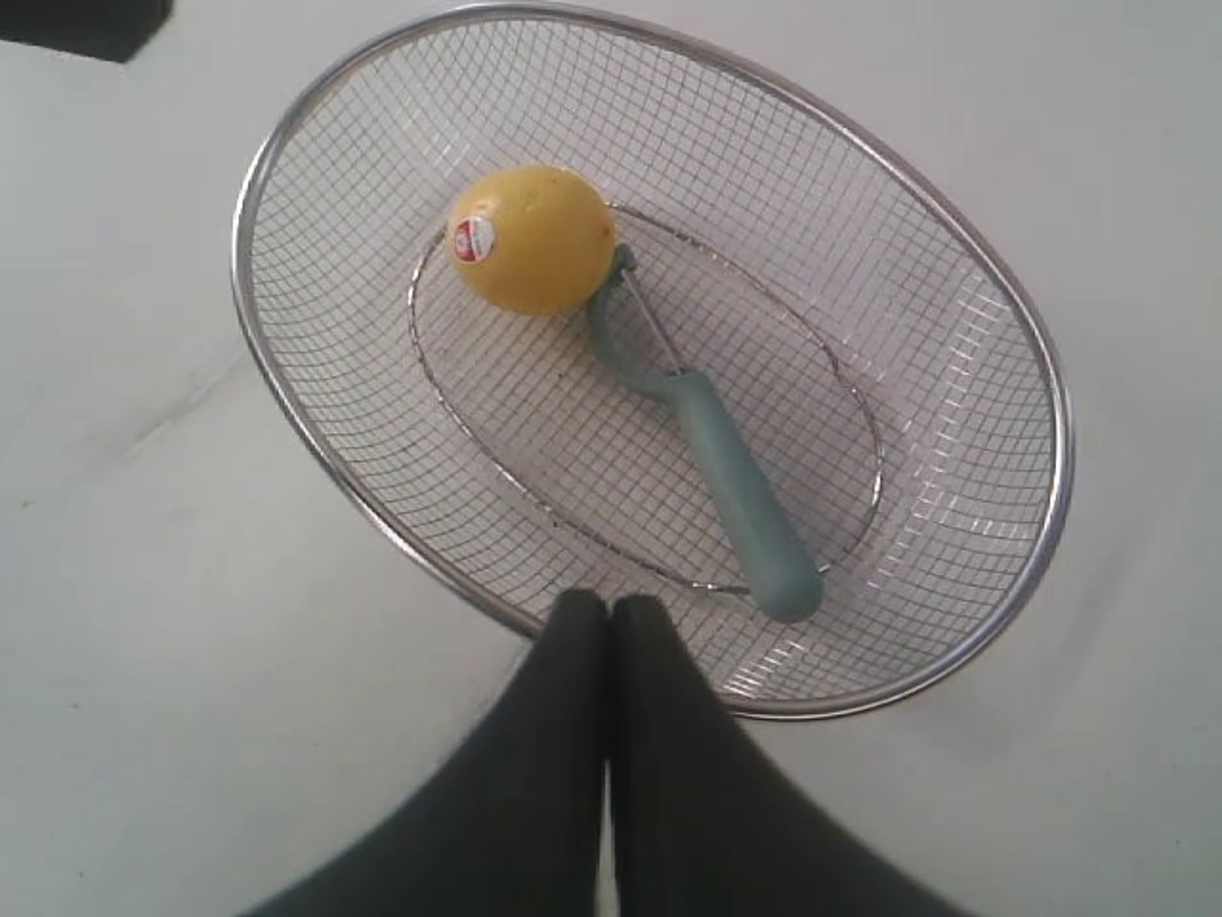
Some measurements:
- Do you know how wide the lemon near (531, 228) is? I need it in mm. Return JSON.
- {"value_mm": 59}
